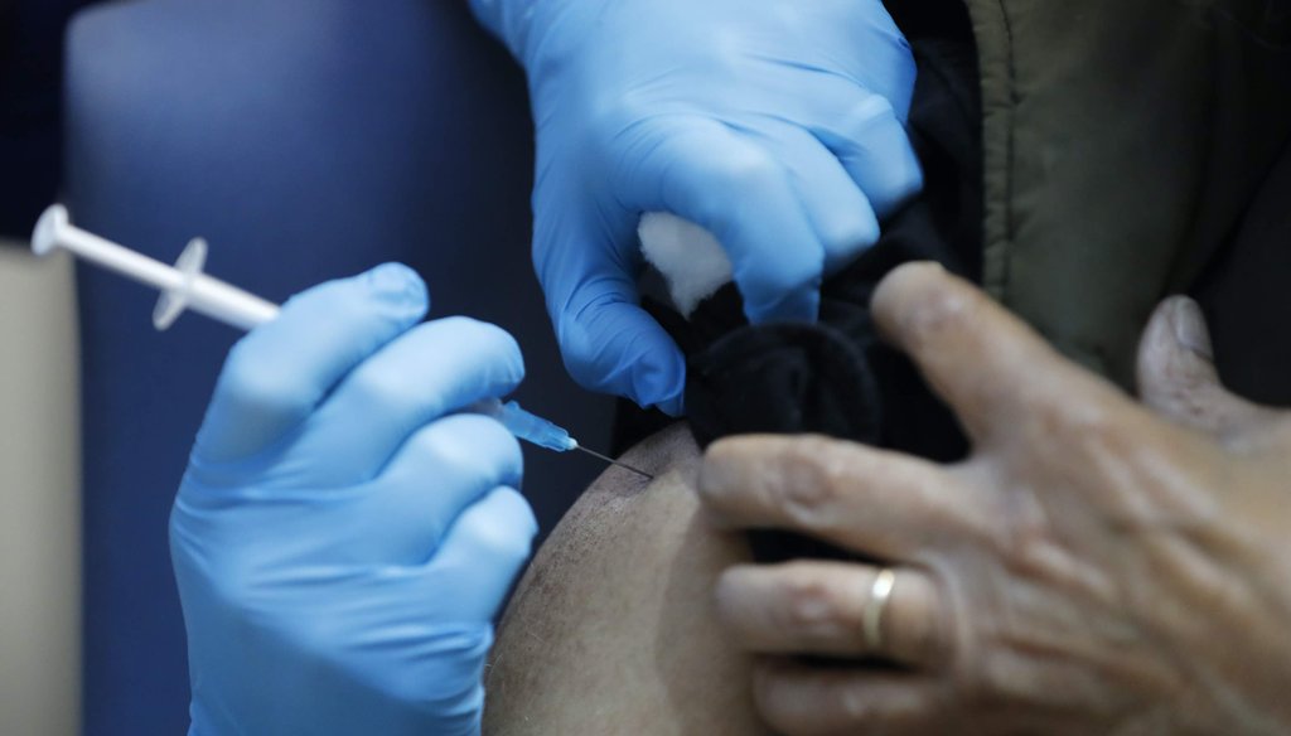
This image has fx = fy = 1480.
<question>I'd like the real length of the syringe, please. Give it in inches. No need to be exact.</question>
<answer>6 in.</answer>
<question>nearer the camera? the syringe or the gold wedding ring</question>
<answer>The gold wedding ring.</answer>
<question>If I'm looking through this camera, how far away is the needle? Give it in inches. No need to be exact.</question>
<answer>15 in.</answer>
